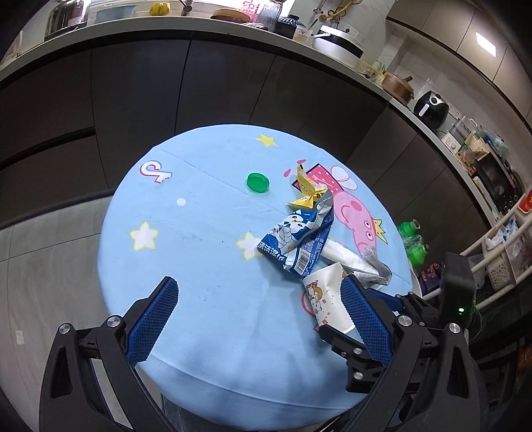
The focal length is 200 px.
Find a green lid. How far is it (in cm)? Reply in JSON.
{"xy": [257, 182], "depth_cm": 33.0}
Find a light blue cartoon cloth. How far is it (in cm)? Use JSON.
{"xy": [206, 252], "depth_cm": 23.8}
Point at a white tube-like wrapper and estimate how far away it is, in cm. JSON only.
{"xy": [342, 254], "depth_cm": 27.4}
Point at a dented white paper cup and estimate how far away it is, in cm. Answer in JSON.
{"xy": [324, 299], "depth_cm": 20.5}
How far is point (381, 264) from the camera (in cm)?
25.8
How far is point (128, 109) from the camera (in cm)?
53.6
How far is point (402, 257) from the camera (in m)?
0.359
